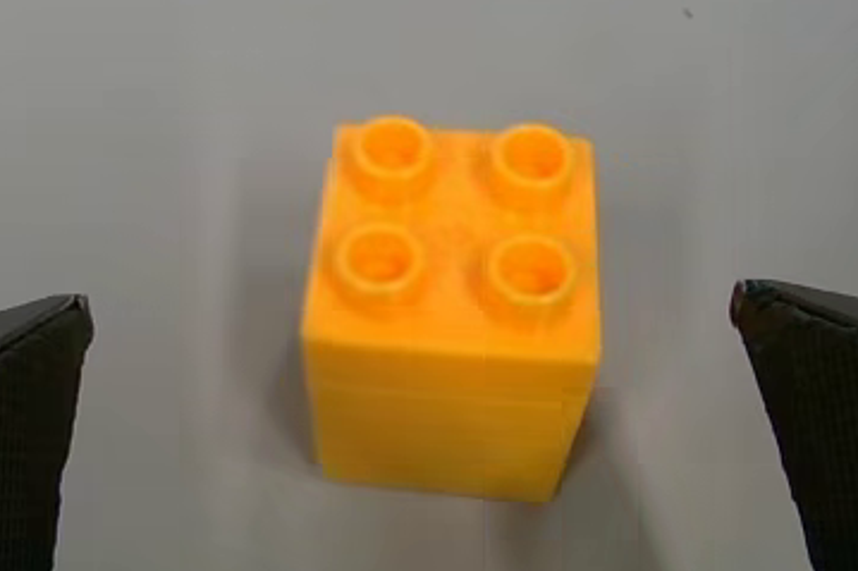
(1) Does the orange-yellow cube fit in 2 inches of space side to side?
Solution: Yes.
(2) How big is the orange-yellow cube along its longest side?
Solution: I'd put the orange-yellow cube at 1.9 inches.
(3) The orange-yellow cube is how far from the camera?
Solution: The depth is 4.2 inches.
